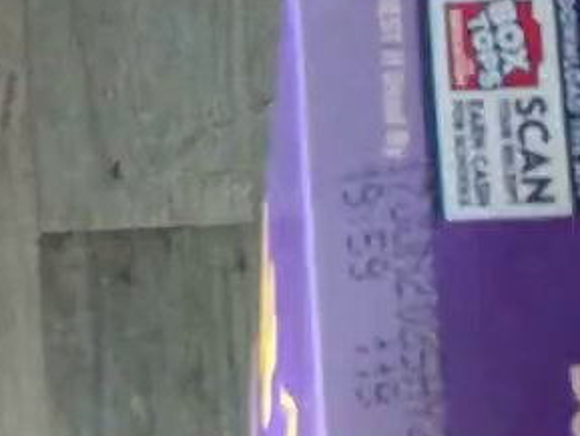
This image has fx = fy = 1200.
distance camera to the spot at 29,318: 471 millimetres
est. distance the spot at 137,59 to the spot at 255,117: 52 millimetres
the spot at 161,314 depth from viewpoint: 474 millimetres
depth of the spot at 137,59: 483 millimetres
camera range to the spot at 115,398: 470 millimetres
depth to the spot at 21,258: 473 millimetres
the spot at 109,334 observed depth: 472 millimetres
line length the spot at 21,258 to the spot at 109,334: 46 millimetres
